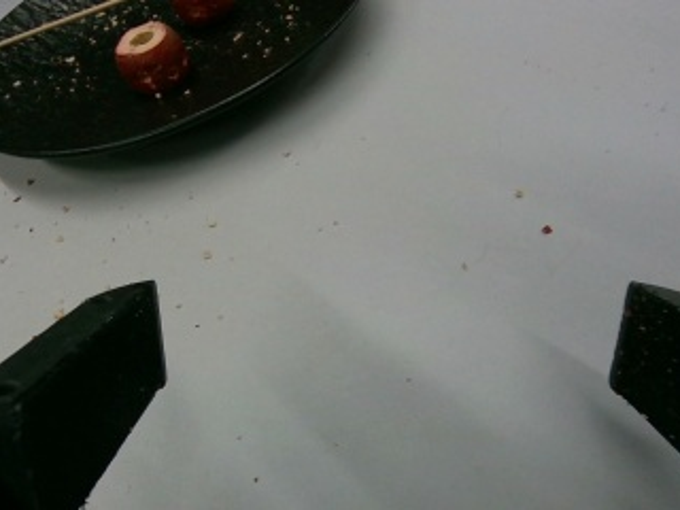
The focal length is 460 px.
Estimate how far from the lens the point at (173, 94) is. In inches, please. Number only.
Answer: 7.7
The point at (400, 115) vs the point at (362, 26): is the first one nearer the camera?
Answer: yes
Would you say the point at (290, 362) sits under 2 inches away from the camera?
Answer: no
